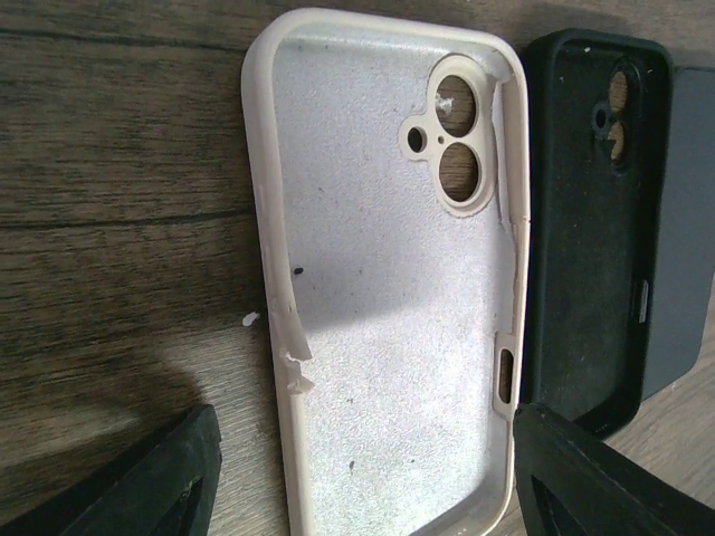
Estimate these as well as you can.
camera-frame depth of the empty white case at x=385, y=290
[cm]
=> 11.4 centimeters.
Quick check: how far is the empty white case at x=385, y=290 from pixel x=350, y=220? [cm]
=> 2.2 centimeters.
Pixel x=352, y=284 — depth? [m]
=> 0.109 meters.
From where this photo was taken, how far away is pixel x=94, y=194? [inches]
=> 3.1 inches.
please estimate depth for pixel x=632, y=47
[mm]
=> 147 millimeters.
